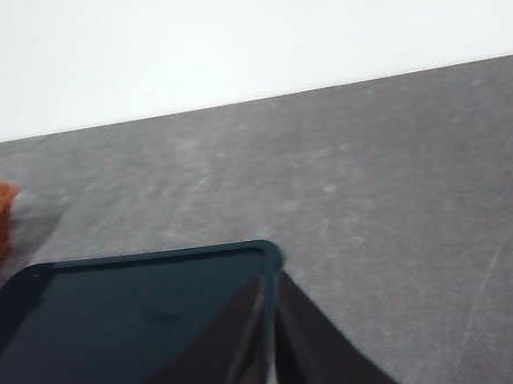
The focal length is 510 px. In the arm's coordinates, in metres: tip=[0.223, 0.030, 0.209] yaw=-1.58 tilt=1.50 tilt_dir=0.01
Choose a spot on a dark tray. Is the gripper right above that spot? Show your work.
Dark tray: at (112, 332)
Where the gripper would land: below the picture
Error right in the picture ~ -0.175 m
Error up in the picture ~ 0.211 m
Picture right, in the arm's axes = (cos(yaw), sin(yaw)) = (cos(-1.58), sin(-1.58)) = (-0.009, -1.000)
Picture up, in the arm's axes = (-sin(yaw), cos(yaw)) = (1.000, -0.009)
Move = error right * picture right + error up * picture up = -0.175 * (-0.009, -1.000) + 0.211 * (1.000, -0.009) = (0.213, 0.173) m
New position = tip + move = (0.223, 0.030) + (0.213, 0.173) = (0.436, 0.203) m
Distance to move = sqrt(0.213**2 + 0.173**2) = 0.274 m
Lined up (within 0.02 m)? 0.274 >= 0.02, so no
